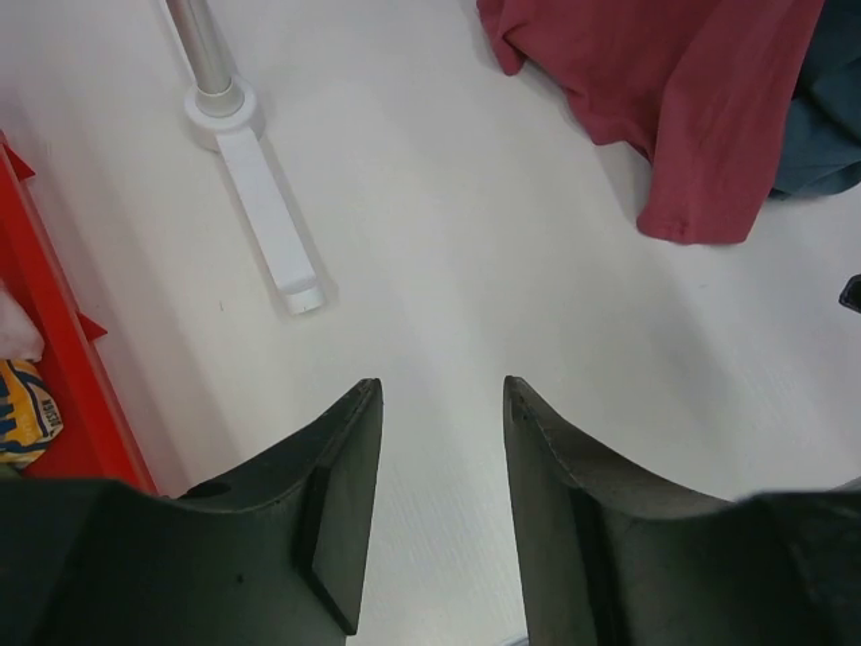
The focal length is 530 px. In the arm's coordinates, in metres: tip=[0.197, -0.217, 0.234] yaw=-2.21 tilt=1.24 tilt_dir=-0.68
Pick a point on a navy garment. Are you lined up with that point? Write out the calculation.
Navy garment: pixel (821, 158)
Spot straight below the gripper: (406, 469)
Error right in the image ≈ 0.318 m
Error up in the image ≈ 0.235 m
Image right, in the arm's axes = (cos(yaw), sin(yaw)) = (cos(-2.21), sin(-2.21)) = (-0.597, -0.803)
Image up, in the arm's axes = (-sin(yaw), cos(yaw)) = (0.803, -0.597)
Move = error right × image right + error up × image up = 0.318 × (-0.597, -0.803) + 0.235 × (0.803, -0.597) = (-0.001, -0.396) m
New position = tip + move = (0.197, -0.217) + (-0.001, -0.396) = (0.196, -0.613) m
Length of the move = √((-0.001)² + (-0.396)²) = 0.396 m
Lined up (within 0.02 m)? 0.396 ≥ 0.02, so no
